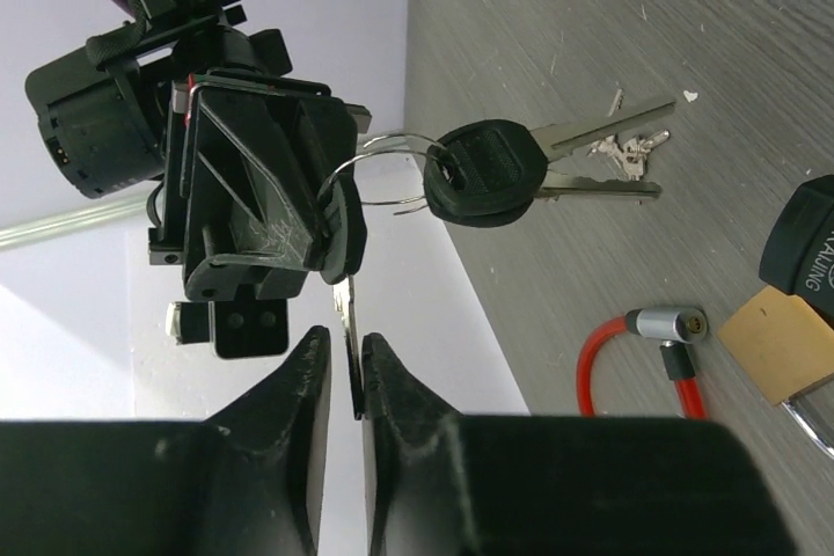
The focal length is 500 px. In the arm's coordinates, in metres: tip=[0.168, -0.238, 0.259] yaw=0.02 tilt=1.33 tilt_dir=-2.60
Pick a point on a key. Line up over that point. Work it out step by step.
Key: pixel (344, 289)
Going straight down, the gripper lands: right of the picture
Offset right in the picture: about -0.012 m
Offset up in the picture: about 0.018 m
Picture right, in the arm's axes = (cos(yaw), sin(yaw)) = (cos(0.02), sin(0.02)) = (1.000, 0.020)
Picture up, in the arm's axes = (-sin(yaw), cos(yaw)) = (-0.020, 1.000)
Move = offset right * picture right + offset up * picture up = -0.012 * (1.000, 0.020) + 0.018 * (-0.020, 1.000) = (-0.012, 0.018) m
Target = tip + move = (0.168, -0.238) + (-0.012, 0.018) = (0.156, -0.220) m
Distance to move = sqrt((-0.012)^2 + 0.018^2) = 0.022 m
Already lined up (within 0.02 m)? 0.022 >= 0.02, so no
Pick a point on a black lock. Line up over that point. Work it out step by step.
Black lock: pixel (802, 254)
Going straight down, the gripper lands: right of the picture
Offset right in the picture: about 0.014 m (measured in the arm's xy plane; from this camera angle, the point appears left of the landing spot)
Offset up in the picture: about -0.072 m
Picture right, in the arm's axes = (cos(yaw), sin(yaw)) = (cos(0.02), sin(0.02)) = (1.000, 0.020)
Picture up, in the arm's axes = (-sin(yaw), cos(yaw)) = (-0.020, 1.000)
Move = offset right * picture right + offset up * picture up = 0.014 * (1.000, 0.020) + (-0.072) * (-0.020, 1.000) = (0.015, -0.072) m
Target = tip + move = (0.168, -0.238) + (0.015, -0.072) = (0.183, -0.310) m
Distance to move = sqrt(0.015^2 + (-0.072)^2) = 0.074 m
Already lined up (within 0.02 m)? 0.074 >= 0.02, so no
